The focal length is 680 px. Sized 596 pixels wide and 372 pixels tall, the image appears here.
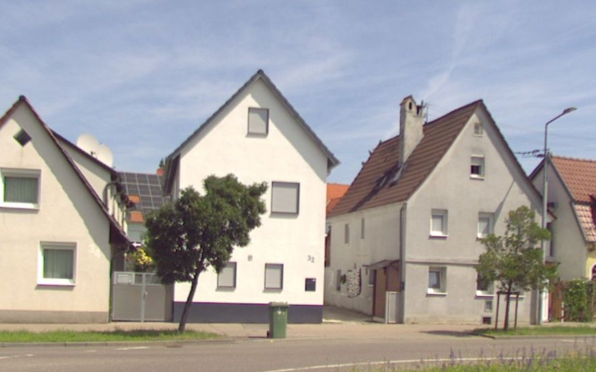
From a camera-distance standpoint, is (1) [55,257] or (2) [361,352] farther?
(1) [55,257]

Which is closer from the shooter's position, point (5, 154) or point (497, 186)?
point (5, 154)

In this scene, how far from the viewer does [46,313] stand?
75.0ft

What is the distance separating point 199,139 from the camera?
2510 centimetres

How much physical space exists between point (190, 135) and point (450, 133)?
422 inches

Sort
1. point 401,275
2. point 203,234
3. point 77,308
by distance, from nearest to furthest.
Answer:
point 203,234, point 77,308, point 401,275

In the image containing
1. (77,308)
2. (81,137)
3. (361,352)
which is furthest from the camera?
(81,137)

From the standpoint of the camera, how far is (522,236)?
22.8m

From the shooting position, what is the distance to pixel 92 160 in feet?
82.5

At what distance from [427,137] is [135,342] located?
699 inches

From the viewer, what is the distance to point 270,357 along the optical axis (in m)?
15.3

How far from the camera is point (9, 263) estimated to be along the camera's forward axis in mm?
22786

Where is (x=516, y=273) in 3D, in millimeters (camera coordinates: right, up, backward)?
(6837, -2703, -21604)

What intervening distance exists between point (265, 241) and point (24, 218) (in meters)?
8.49

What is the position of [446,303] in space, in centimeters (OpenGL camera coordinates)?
(581, -451, -2678)

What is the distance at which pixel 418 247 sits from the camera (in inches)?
1056

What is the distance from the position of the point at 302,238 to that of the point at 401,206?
14.5 feet

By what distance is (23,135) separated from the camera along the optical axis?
2355 cm

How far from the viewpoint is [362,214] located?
31023 mm

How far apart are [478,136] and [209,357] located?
55.7 feet

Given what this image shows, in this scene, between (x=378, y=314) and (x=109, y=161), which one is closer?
(x=378, y=314)

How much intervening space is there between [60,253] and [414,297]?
13.3 meters

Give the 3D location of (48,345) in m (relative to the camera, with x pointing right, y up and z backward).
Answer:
(-6.28, -3.90, -16.67)
